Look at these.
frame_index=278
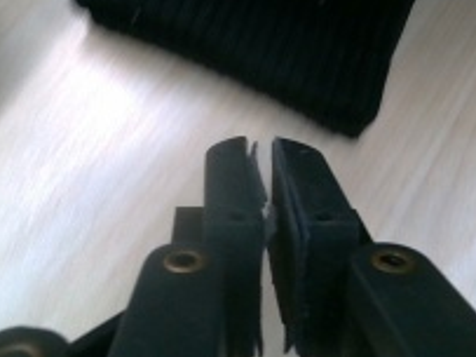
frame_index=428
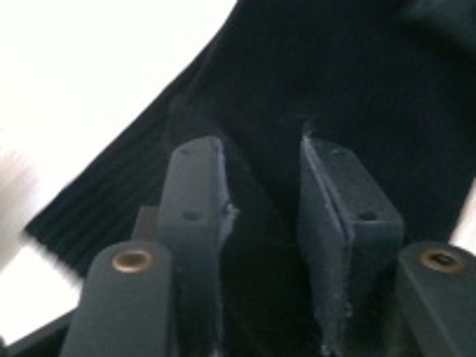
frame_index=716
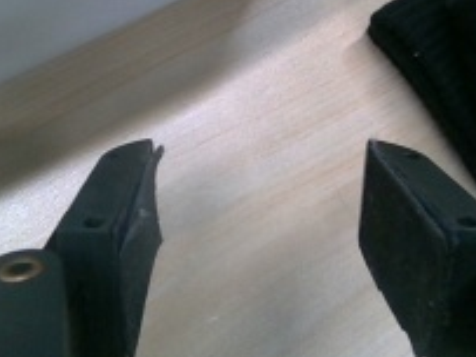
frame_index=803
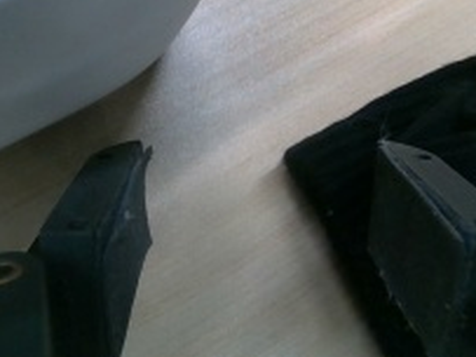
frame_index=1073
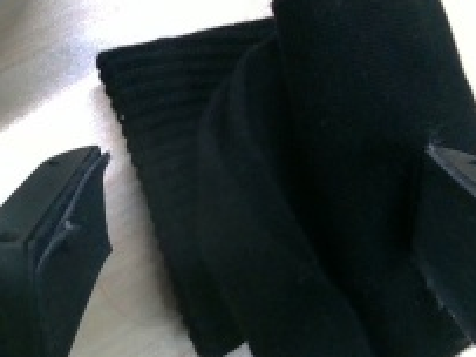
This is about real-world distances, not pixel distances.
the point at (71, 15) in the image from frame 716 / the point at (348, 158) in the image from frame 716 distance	86 mm
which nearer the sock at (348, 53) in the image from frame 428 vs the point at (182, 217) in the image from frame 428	The point at (182, 217) in the image from frame 428
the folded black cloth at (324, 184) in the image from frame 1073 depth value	95 mm
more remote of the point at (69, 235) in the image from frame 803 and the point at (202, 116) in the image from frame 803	The point at (202, 116) in the image from frame 803
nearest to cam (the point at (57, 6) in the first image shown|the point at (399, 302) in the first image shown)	The point at (399, 302) in the first image shown
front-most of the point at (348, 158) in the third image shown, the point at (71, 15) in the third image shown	The point at (71, 15) in the third image shown
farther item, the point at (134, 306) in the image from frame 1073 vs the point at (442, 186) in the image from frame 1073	The point at (134, 306) in the image from frame 1073
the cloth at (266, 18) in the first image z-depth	126 mm
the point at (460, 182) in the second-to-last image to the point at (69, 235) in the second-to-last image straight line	60 mm
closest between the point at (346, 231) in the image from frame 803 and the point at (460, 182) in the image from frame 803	The point at (460, 182) in the image from frame 803
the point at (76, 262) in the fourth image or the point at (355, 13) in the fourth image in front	The point at (76, 262) in the fourth image
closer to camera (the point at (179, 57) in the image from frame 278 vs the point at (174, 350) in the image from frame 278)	The point at (174, 350) in the image from frame 278
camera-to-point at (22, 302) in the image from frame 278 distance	114 mm
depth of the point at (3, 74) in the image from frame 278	119 mm
